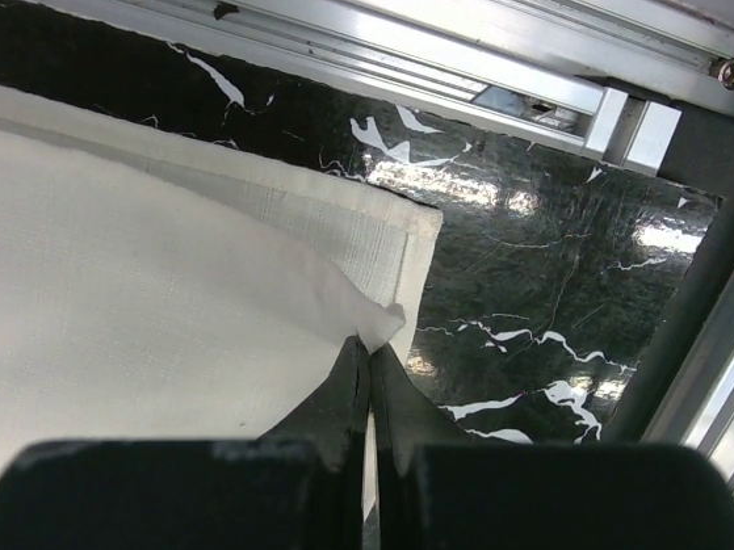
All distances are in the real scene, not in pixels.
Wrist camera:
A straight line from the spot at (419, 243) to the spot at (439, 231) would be one centimetre long.
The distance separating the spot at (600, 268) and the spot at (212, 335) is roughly fourteen centimetres.
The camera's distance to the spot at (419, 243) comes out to seventeen centimetres.
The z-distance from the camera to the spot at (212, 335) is seventeen centimetres.
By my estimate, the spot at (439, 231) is eighteen centimetres from the camera.
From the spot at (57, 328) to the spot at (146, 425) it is four centimetres.
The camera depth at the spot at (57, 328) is sixteen centimetres.
